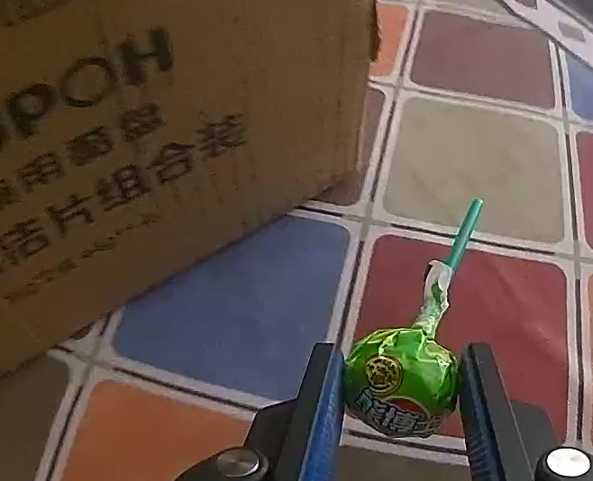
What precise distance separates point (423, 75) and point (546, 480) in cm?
20.2

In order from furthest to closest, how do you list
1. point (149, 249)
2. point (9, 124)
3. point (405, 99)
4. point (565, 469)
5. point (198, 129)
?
point (405, 99) > point (149, 249) > point (198, 129) > point (9, 124) > point (565, 469)

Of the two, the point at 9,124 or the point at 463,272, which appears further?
the point at 463,272

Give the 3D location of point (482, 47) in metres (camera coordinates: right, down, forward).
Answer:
(0.089, -0.095, 0.249)

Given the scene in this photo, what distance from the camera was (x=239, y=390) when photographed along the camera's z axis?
16.0cm

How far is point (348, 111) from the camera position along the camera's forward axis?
169 millimetres

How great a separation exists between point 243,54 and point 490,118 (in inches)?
5.14

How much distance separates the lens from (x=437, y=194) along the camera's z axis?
7.77 inches

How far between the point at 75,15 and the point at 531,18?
0.250 m

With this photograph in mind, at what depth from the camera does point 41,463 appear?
14.9 centimetres

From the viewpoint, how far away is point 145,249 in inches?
6.37

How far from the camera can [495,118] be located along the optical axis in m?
0.219

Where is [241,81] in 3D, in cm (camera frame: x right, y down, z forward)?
(-1.5, -4.0, 13.6)

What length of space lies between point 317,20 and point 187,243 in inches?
3.09

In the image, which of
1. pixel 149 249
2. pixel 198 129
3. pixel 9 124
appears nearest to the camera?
pixel 9 124

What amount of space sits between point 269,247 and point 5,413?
108mm

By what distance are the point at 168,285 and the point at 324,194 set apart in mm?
65

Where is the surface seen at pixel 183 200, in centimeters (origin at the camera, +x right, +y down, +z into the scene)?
(-3.3, -1.1, 15.6)

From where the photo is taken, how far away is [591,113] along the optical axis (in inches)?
8.64

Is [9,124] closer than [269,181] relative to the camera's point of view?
Yes

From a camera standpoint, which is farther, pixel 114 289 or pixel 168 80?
pixel 114 289

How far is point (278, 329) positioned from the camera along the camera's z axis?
17.1 centimetres

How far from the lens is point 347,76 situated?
0.513 ft
